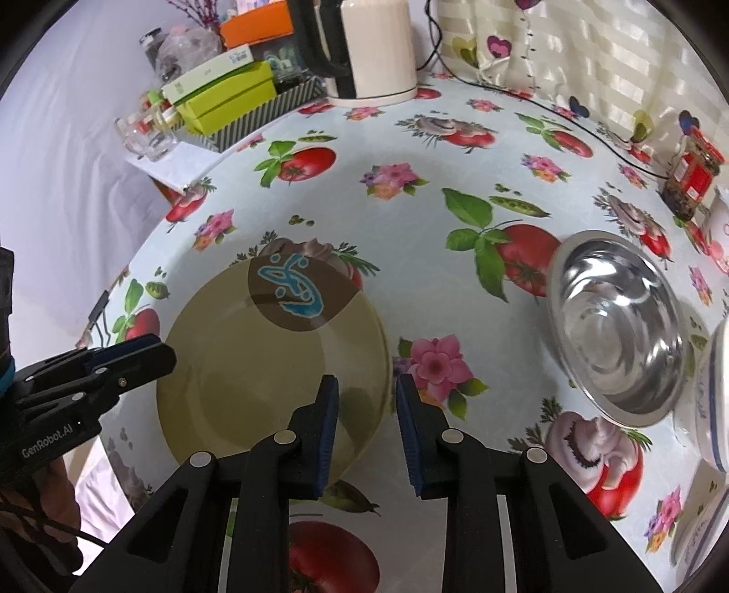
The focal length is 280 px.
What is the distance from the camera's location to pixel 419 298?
0.588ft

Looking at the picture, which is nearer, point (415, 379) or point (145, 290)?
point (415, 379)

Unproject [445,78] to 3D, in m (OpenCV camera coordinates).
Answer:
(0.155, -0.438, 0.379)

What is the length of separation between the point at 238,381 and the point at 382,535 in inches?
4.79

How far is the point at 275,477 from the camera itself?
61 millimetres

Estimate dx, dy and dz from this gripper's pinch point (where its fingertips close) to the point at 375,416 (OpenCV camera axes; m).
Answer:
(0.004, 0.011, -0.010)

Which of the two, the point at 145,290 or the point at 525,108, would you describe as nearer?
the point at 145,290

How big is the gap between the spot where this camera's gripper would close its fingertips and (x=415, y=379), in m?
0.040

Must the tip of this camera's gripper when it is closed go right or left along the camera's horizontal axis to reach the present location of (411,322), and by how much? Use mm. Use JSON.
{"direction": "right", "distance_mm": 28}

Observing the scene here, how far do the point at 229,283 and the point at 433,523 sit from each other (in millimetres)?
192

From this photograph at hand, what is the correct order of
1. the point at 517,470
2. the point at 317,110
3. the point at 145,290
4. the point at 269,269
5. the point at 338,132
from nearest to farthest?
the point at 517,470, the point at 269,269, the point at 145,290, the point at 338,132, the point at 317,110

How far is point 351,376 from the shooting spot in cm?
13.3

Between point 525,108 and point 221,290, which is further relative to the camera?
point 525,108

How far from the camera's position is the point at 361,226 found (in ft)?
0.706

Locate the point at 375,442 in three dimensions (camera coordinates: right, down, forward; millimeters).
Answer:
(7, 73, 144)

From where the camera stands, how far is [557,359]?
145mm

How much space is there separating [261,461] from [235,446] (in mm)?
87

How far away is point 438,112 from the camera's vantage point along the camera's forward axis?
11.85 inches

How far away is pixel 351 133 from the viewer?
0.292 metres

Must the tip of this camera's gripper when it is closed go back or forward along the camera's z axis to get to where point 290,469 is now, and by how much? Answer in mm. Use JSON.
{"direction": "back", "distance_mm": 61}

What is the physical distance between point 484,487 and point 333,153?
31.5 centimetres

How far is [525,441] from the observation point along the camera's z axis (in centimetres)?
12.8

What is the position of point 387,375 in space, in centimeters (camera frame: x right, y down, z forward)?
(1.1, 3.0, 12.6)

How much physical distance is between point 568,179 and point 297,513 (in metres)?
0.374

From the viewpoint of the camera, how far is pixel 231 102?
0.323 metres

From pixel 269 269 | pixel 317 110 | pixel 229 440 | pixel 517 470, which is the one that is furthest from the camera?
pixel 317 110
